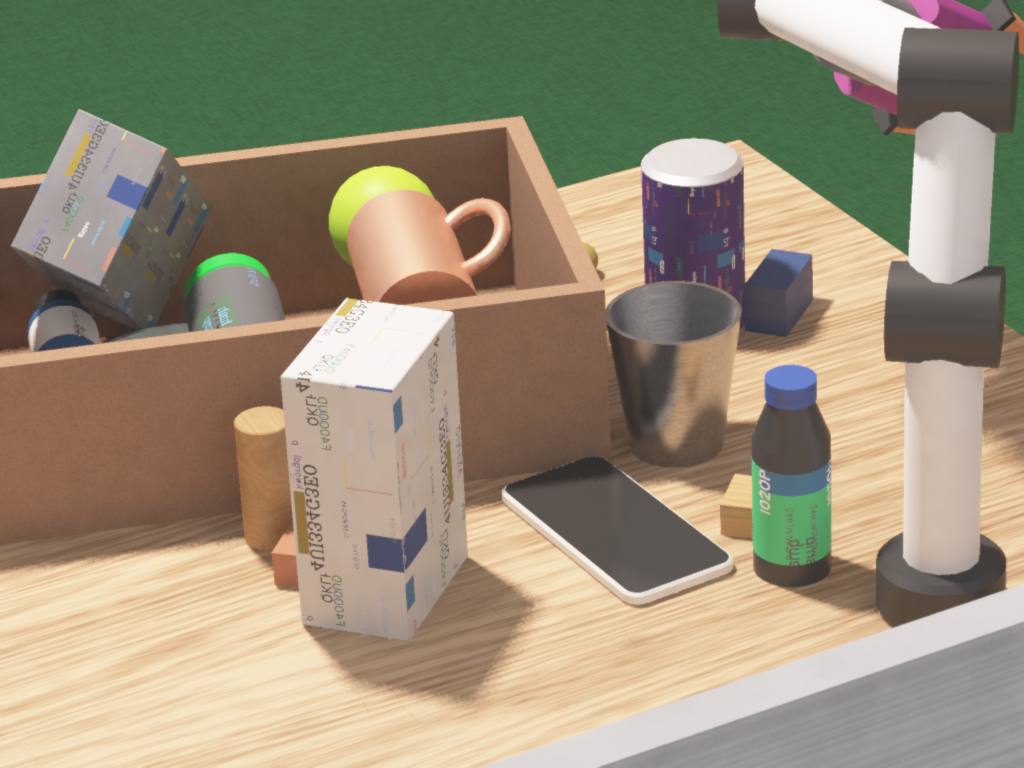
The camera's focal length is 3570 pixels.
[INFO] distance from camera to pixel <170, 144>: 4.1 m
[INFO] the bottle @ <791, 481> camera range: 2.0 m
[INFO] further back: the box @ <375, 468> or pixel <741, 176>: Pixel <741, 176>
[INFO] the phone @ <617, 530> depth: 2.1 m
[INFO] distance pixel <293, 437> to the phone @ <617, 530>: 0.2 m
[INFO] 3D distance between pixel <457, 126> and the mug @ <418, 247>: 0.2 m
[INFO] pixel <170, 144> / the box @ <375, 468> distance: 2.2 m
[INFO] depth of the mug @ <418, 247>: 2.2 m
